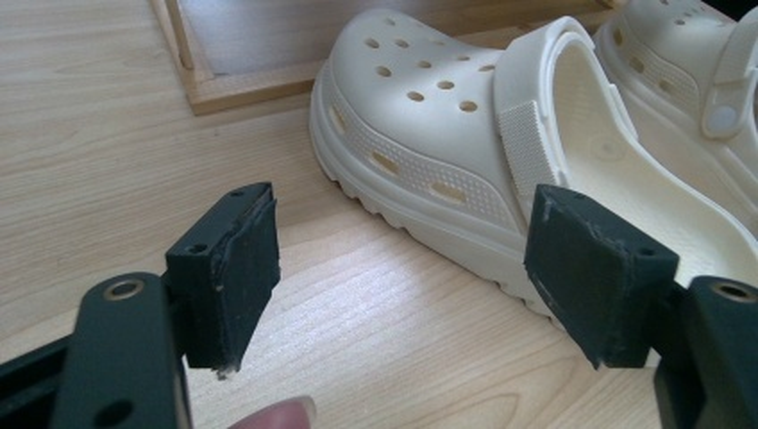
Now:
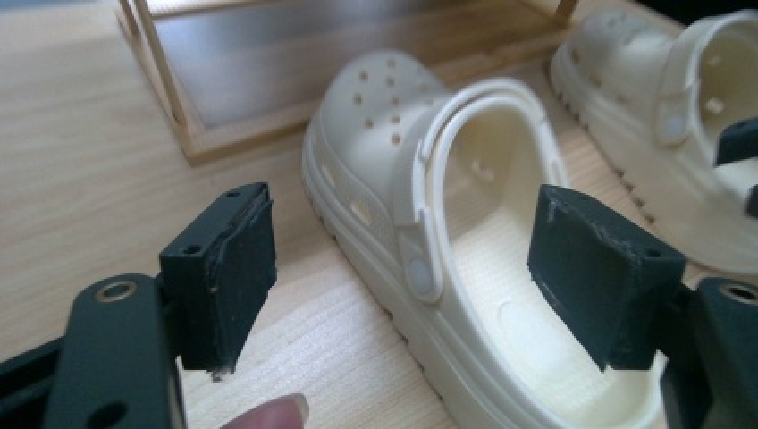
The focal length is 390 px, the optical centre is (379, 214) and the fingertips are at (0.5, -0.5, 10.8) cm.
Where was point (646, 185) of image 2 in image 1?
[685, 178]
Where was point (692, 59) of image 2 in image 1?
[755, 44]
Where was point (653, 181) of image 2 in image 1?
[693, 175]
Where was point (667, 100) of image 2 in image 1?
[720, 89]
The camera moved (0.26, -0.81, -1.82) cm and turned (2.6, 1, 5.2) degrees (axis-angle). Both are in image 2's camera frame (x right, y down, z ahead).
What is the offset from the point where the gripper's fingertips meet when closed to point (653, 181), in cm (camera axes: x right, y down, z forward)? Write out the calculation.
In image 1: (693, 175)
Lens distortion: small
Without the rotation = (693, 175) rotated by (-2.6, -1, -5.2) degrees = (676, 166)
Parallax in x = 676 − 653 = 23 px
Pixels from centre = 676 − 379 = 297 px
Depth = (focal length × move right − pixels from centre × move ahead) ÷ parallax = (390 × 0.26 − 297 × (-1.82)) ÷ 23 = (101.4 − (-540.54)) ÷ 23 = 641.94 ÷ 23 = 27.9 cm
Right of the camera ≈ 19.9 cm
Down from the camera ≈ -2.4 cm
From the fingertips = (right, down, depth) − fingertips = (19.9, -2.4, 27.9) − (0.5, -0.5, 10.8) = (19.4, -1.9, 17.1) cm
Between the fingers? no
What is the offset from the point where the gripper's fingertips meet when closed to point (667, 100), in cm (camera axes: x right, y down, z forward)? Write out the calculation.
In image 1: (720, 89)
Lens distortion: small
Without the rotation = (720, 89) rotated by (-2.6, -1, -5.2) degrees = (692, 81)
Parallax in x = 692 − 667 = 25 px
Pixels from centre = 692 − 379 = 313 px
Depth = (focal length × move right − pixels from centre × move ahead) ÷ parallax = (390 × 0.26 − 313 × (-1.82)) ÷ 25 = (101.4 − (-569.66)) ÷ 25 = 671.06 ÷ 25 = 26.8 cm
Right of the camera ≈ 20.1 cm
Down from the camera ≈ -7.9 cm
From the fingertips = (right, down, depth) − fingertips = (20.1, -7.9, 26.8) − (0.5, -0.5, 10.8) = (19.6, -7.4, 16.0) cm
Between the fingers? no
